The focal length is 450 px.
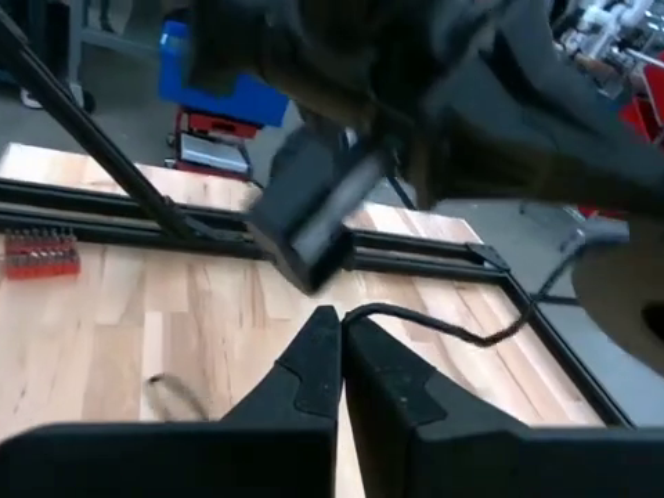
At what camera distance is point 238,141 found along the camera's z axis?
207.4 centimetres

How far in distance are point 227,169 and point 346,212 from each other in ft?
6.170

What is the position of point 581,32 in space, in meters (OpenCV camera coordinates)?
(1.552, -1.352, 2.896)

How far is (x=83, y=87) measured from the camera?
2.251 metres

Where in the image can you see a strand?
[444,328]

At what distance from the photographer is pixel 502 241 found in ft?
8.934

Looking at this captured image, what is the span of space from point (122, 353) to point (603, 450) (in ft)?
1.367

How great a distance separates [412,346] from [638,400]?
193.8cm

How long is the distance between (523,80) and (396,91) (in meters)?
0.041

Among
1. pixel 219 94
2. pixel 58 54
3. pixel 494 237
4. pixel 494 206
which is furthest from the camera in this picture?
pixel 494 206

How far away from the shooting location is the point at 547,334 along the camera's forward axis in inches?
25.55

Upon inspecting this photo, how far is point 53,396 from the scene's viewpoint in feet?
1.104

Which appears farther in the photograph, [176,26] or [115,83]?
[115,83]

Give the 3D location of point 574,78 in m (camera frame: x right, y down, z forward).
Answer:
(0.079, -0.056, 0.151)

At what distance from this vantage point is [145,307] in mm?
437

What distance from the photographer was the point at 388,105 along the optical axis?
0.499ft

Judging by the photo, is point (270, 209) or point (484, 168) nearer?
point (270, 209)

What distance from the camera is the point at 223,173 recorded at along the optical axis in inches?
77.03
